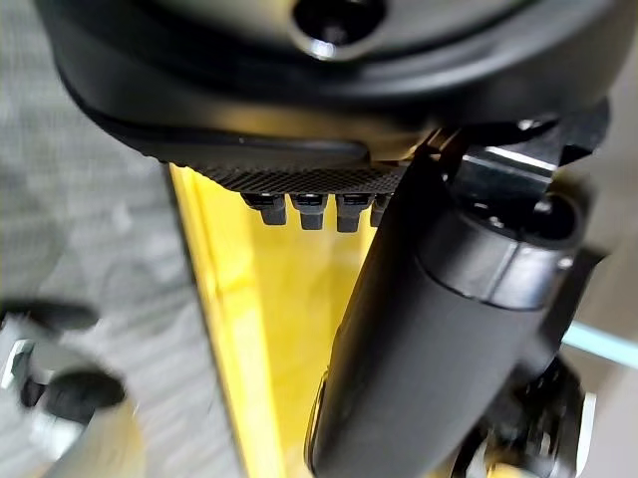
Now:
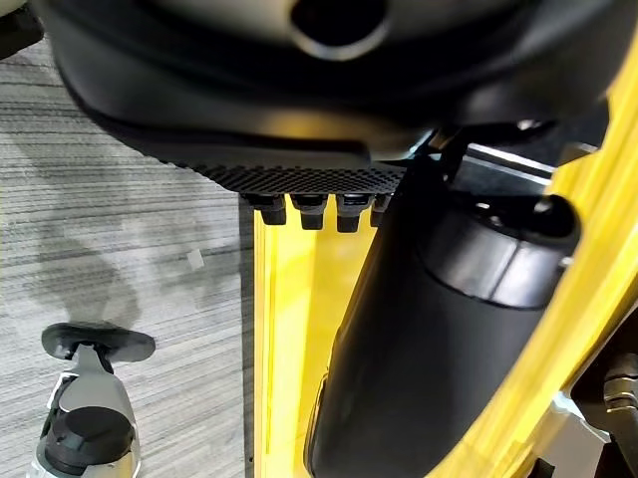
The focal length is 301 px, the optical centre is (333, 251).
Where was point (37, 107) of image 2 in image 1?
out of view
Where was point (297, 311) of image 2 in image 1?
[238, 249]
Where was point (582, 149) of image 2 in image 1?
on the gripper
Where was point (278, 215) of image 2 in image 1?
on the gripper
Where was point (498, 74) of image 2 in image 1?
on the gripper
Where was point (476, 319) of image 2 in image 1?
on the gripper
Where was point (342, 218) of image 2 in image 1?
on the gripper
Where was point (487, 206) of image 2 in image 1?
on the gripper
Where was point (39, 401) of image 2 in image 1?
out of view
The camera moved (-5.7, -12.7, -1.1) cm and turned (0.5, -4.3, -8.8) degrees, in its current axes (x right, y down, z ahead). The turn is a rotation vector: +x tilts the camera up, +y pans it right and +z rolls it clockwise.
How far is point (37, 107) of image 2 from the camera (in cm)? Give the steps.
In image 1: out of view, so can't triangulate
Depth: about 39.8 cm
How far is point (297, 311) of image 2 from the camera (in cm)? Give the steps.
In image 1: (238, 249)
Lens distortion: small
Corrected for the turn = (238, 249) rotated by (-0.5, 4.3, 8.8) degrees = (263, 239)
Shift in y = 239 - 311 = -72 px
Pixels from centre = 239 - 251 = -12 px
Depth = (focal length * move down - pixels from centre * move ahead) / shift = (301 * (-12.7) - (-12) * (-1.1)) / (-72) = (-3822.7 - 13.2) / (-72) = -3835.9 / (-72) = 53.3 cm
